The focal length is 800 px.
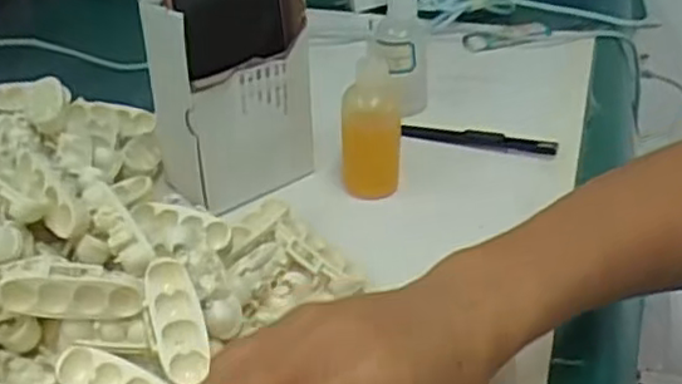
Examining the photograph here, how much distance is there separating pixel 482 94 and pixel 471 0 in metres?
0.137

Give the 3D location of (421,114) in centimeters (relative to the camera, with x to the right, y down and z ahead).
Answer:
(6.1, -5.9, 60.4)

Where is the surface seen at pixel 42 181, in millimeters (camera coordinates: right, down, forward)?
(-161, -6, 427)

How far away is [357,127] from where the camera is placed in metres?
0.479

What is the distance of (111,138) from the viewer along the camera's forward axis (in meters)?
0.540

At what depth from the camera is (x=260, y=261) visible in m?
0.415

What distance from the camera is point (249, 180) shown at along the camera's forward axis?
1.668 ft

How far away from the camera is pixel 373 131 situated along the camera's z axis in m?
0.485

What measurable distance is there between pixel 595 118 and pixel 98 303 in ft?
1.246

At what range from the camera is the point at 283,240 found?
17.51 inches

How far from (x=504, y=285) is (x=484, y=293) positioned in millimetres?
10

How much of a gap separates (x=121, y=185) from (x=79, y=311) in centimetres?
12.7

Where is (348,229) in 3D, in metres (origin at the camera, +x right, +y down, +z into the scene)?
(0.005, 0.025, 0.537)

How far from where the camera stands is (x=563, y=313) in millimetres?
327

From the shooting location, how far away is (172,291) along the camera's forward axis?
14.97 inches

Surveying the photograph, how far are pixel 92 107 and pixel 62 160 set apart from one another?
0.244 ft

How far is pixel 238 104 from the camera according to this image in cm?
47.7

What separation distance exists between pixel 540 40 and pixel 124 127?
37.8 cm
